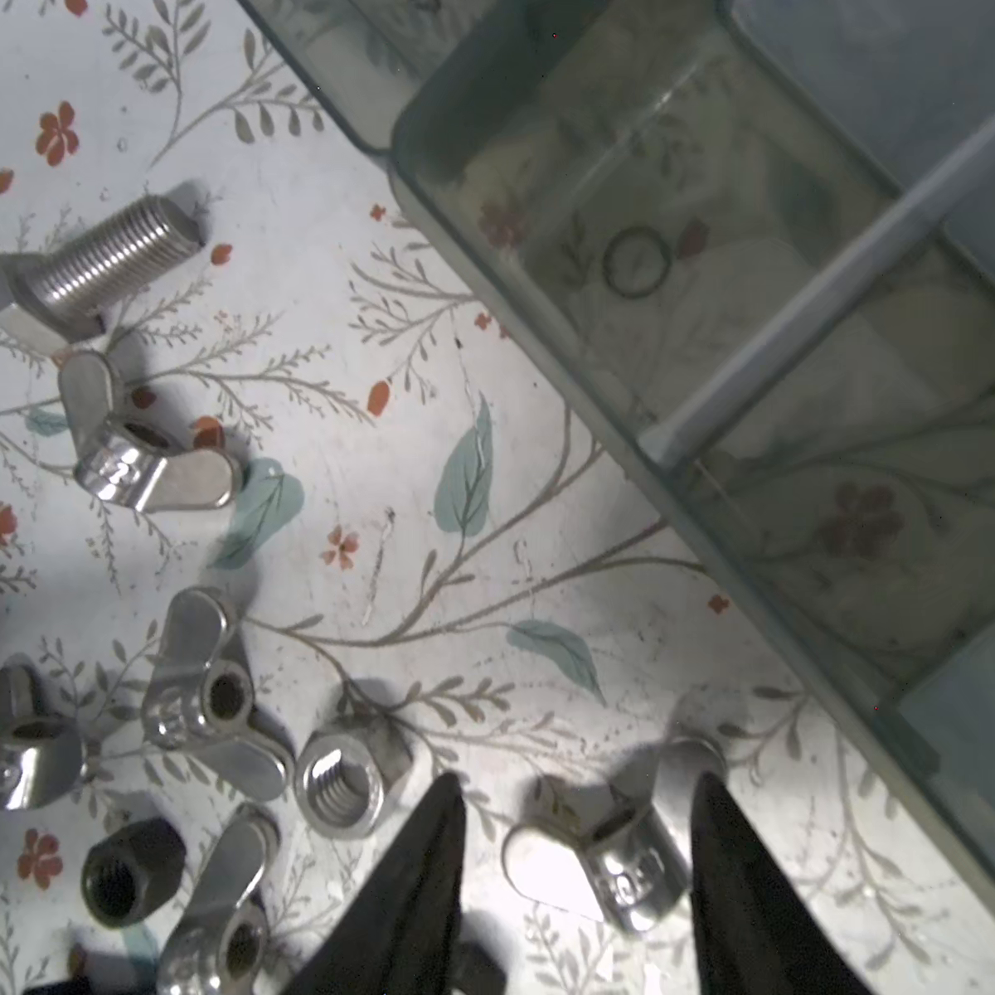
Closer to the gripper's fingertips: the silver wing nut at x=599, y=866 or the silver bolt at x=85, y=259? The silver wing nut.
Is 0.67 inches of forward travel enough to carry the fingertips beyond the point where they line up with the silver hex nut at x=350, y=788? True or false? False.
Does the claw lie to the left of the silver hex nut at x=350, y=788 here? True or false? False.
